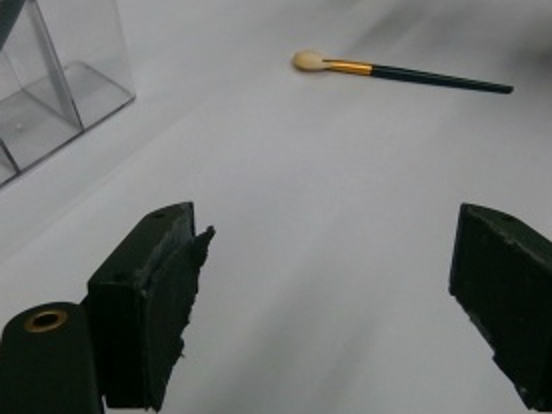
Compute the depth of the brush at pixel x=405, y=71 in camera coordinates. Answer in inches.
12.1 in, roughly.
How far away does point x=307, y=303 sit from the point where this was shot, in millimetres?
205 mm from the camera.
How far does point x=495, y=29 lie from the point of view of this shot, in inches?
The camera is 14.3 in from point x=495, y=29.
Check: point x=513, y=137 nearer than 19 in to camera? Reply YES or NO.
YES
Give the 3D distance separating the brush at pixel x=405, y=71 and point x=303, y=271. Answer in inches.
Around 7.0 in, point to point.
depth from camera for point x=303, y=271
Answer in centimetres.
Approximately 21.4 cm.
